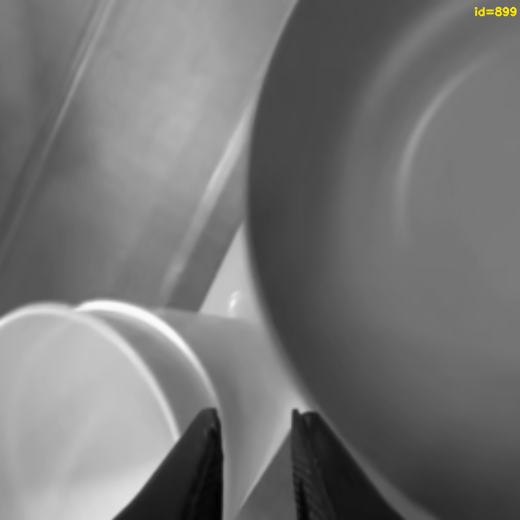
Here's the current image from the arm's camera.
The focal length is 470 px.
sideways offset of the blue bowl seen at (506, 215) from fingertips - 8.6 cm to the right
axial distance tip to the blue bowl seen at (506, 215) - 9.0 cm
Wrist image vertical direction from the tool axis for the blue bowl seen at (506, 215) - up
